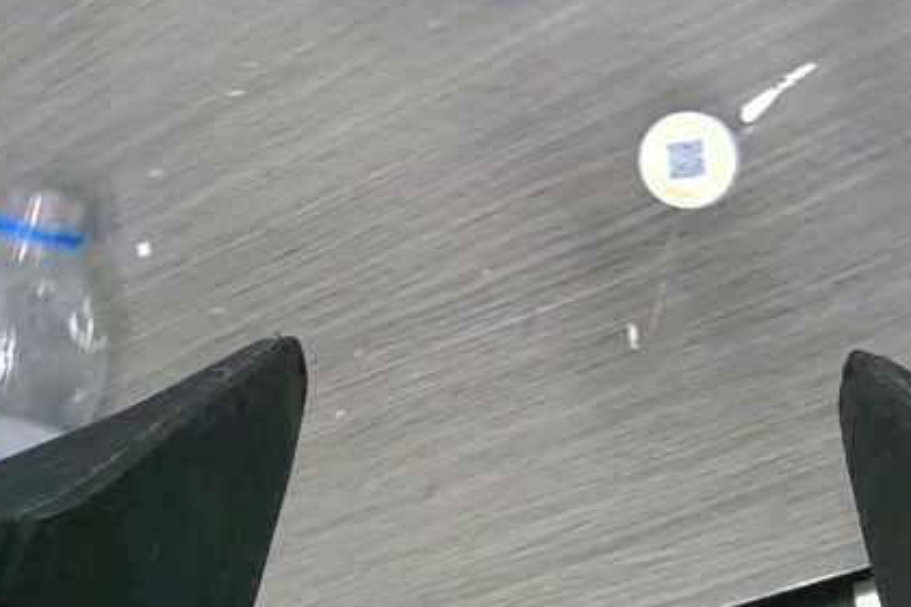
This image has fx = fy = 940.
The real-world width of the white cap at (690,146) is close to 30mm.
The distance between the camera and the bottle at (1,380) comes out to 369mm.
